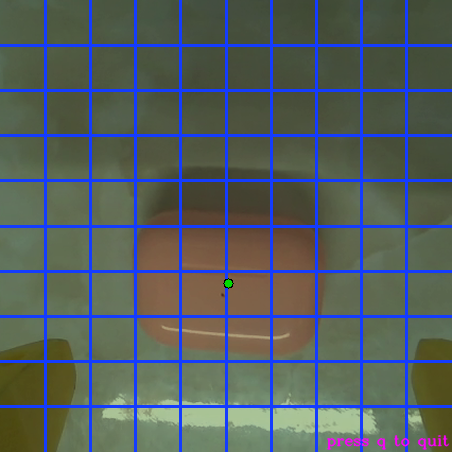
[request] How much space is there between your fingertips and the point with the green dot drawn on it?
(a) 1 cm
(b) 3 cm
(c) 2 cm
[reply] (b)
